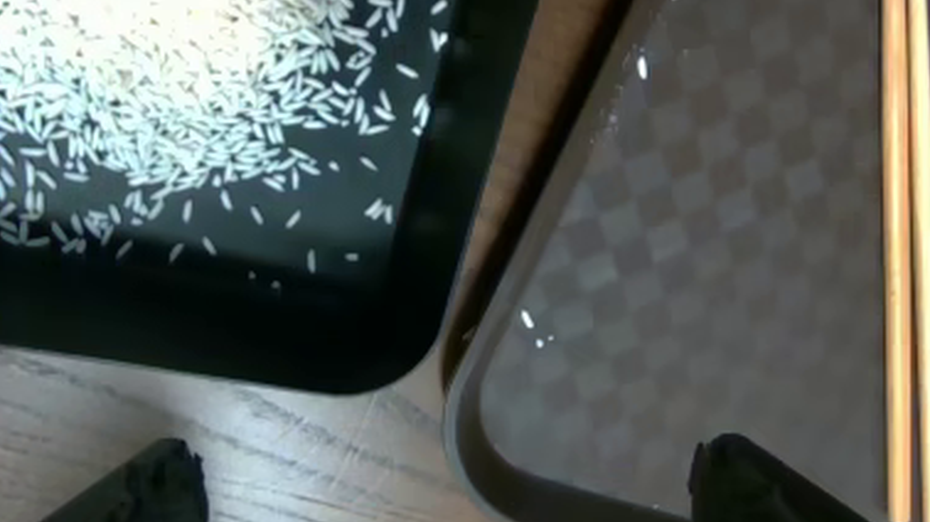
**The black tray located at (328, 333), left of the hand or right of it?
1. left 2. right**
1. left

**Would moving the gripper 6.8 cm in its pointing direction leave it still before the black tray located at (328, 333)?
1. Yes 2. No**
1. Yes

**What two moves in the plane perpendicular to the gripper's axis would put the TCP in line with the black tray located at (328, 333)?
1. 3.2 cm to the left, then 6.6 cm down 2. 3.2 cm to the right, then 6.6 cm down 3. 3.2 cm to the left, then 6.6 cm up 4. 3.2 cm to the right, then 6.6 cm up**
1. 3.2 cm to the left, then 6.6 cm down

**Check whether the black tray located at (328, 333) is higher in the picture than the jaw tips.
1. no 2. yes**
2. yes

